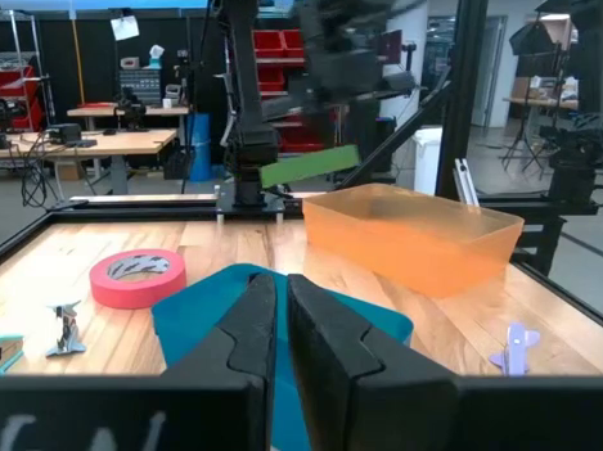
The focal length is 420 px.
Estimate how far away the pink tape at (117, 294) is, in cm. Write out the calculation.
Physical size ≈ 10.6 cm
Opposite edges: (92, 285), (184, 272)
Apparent size = √((184 - 92)² + (285 - 272)²) = 93 px
Depth = focal length × physical size / apparent size = 420 × 10.6 / 93 = 47.9 cm
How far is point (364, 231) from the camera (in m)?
0.55
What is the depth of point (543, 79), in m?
3.72
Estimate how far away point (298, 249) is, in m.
0.63
